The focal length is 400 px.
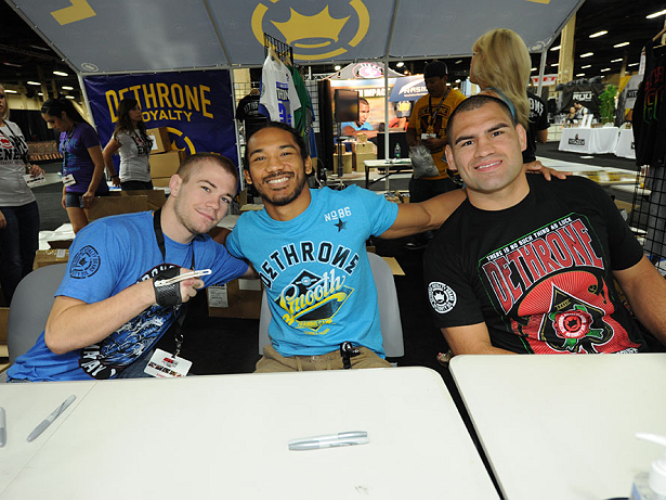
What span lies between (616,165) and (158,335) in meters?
12.3

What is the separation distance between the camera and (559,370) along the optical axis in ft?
3.37

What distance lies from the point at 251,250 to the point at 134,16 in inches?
160

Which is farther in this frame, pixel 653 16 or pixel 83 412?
pixel 653 16

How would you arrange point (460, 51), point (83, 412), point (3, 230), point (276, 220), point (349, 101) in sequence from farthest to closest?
point (349, 101) > point (460, 51) > point (3, 230) > point (276, 220) > point (83, 412)

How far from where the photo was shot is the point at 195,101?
17.3ft

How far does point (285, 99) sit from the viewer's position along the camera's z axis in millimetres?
3535

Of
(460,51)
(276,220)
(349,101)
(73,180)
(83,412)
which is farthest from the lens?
(349,101)

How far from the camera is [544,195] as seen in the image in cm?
154

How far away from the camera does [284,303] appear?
5.12ft

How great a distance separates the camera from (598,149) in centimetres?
1337

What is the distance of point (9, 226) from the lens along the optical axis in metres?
2.89

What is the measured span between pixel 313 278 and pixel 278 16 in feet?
13.3

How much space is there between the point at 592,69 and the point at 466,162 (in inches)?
1357

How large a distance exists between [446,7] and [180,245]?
4308 mm

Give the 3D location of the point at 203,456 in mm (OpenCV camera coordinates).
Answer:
(-259, 410, 792)

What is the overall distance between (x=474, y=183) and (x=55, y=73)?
2446 centimetres

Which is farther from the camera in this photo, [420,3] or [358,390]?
[420,3]

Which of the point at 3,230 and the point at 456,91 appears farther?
the point at 456,91

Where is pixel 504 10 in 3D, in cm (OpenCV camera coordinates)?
(186, -261, 445)

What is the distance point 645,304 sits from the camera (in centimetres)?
152

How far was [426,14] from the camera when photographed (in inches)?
178

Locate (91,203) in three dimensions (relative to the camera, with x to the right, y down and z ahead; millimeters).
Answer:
(-2141, -412, 3492)
